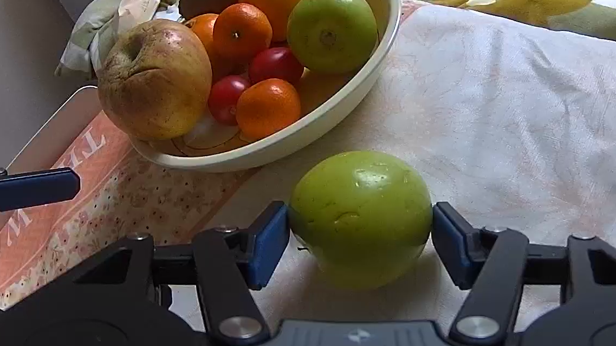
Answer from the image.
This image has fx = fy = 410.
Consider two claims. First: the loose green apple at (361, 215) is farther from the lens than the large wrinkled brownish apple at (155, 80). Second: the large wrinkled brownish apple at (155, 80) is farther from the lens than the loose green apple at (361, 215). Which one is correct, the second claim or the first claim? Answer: the second claim
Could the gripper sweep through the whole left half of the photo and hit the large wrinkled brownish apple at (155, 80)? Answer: yes
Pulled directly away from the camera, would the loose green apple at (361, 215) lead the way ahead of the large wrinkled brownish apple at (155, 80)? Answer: no
